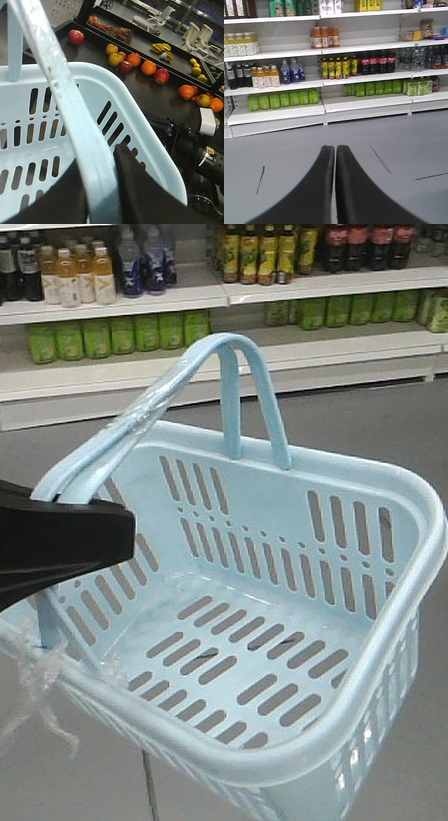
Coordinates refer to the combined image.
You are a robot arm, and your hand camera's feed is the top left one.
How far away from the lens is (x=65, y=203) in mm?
68

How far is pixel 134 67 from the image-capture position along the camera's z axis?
1489mm

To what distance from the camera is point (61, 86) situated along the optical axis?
9.9cm

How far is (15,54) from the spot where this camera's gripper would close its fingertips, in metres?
0.135

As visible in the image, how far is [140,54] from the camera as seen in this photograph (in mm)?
1590

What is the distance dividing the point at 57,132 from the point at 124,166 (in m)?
0.225

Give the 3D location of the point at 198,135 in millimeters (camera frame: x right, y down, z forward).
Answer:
(167, 46, 459)

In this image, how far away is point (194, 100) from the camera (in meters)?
1.473

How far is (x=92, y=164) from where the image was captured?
88 millimetres

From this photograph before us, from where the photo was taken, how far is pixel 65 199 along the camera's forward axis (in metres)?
0.071

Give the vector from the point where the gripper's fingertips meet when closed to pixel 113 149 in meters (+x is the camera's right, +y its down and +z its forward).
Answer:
(0.006, 0.018, 0.151)

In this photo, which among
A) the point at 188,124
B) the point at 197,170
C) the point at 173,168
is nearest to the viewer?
the point at 173,168

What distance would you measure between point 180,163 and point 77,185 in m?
0.389

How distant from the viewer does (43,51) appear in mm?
103

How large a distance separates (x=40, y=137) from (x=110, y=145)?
9.7 cm

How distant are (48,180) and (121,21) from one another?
6.686 feet

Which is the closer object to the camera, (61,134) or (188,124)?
(61,134)

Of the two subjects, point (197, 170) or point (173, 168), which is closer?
point (173, 168)

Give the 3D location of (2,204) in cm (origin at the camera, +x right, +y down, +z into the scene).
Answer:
(-13.5, 11.3, 28.5)

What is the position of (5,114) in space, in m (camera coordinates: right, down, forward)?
(-0.123, 0.004, 0.264)

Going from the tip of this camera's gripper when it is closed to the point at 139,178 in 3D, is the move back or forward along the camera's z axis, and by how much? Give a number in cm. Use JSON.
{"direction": "back", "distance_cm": 3.7}

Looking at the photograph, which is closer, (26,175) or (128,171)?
(128,171)

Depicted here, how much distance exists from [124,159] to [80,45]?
135.4cm

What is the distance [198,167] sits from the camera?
1.399 ft

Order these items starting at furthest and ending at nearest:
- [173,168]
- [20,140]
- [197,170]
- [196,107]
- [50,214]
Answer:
[196,107] → [197,170] → [20,140] → [173,168] → [50,214]

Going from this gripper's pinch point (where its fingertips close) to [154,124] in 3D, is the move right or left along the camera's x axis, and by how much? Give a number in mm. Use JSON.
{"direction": "right", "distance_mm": 85}

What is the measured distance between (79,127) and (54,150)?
0.242m
